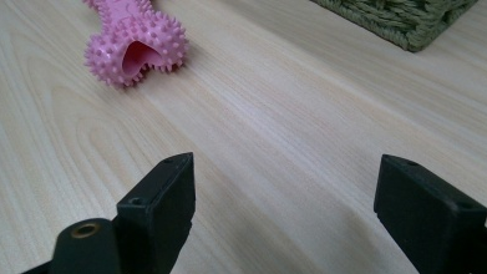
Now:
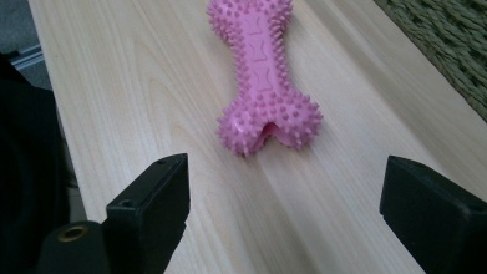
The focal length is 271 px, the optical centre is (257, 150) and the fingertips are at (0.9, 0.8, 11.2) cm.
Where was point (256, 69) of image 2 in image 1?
[116, 6]
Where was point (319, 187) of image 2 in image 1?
[201, 95]
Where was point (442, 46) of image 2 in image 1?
out of view
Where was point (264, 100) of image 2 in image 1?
[125, 24]
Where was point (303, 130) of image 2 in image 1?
[170, 45]
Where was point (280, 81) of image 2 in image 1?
[140, 9]
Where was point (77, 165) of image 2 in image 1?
out of view
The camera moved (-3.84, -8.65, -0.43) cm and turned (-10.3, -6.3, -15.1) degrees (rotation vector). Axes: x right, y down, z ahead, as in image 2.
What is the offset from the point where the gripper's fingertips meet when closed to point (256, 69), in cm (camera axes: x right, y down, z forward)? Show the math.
Same point in image 1: (116, 6)
Lens distortion: small
Without the rotation = (116, 6) rotated by (10.3, 6.3, 15.1) degrees = (188, -87)
Disparity in y = -87 - 69 = -156 px
Pixels from centre = -87 - 150 = -237 px
Depth = (focal length * move down - pixels from centre * move ahead) / disparity = (271 * (-8.65) - (-237) * (-0.43)) / (-156) = (-2344.15 - 101.91) / (-156) = -2446.06 / (-156) = 15.7 cm
Right of the camera = (x - centre x) * depth / focal length = (256 - 257) * 15.7 / 271 = -0.1 cm
Down from the camera = (y - centre y) * depth / focal length = (69 - 150) * 15.7 / 271 = -4.7 cm
Offset = (right, down, depth) - fingertips = (-0.1, -4.7, 15.7) - (0.9, 0.8, 11.2) = (-1.0, -5.5, 4.5) cm
Would closing now pinch that exact spot? no
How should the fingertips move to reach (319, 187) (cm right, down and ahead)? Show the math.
Same point in image 1: (201, 95)
Lens distortion: small
Without the rotation = (201, 95) rotated by (10.3, 6.3, 15.1) degrees = (252, 34)
Disparity in y = 34 - 187 = -153 px
Pixels from centre = 34 - 150 = -116 px
Depth = (focal length * move down - pixels from centre * move ahead) / disparity = (271 * (-8.65) - (-116) * (-0.43)) / (-153) = (-2344.15 - 49.88) / (-153) = -2394.03 / (-153) = 15.6 cm
Right of the camera = (x - centre x) * depth / focal length = (319 - 257) * 15.6 / 271 = 3.6 cm
Down from the camera = (y - centre y) * depth / focal length = (187 - 150) * 15.6 / 271 = 2.1 cm
Offset = (right, down, depth) - fingertips = (3.6, 2.1, 15.6) - (0.9, 0.8, 11.2) = (2.7, 1.3, 4.4) cm
Would closing now pinch that exact spot? no
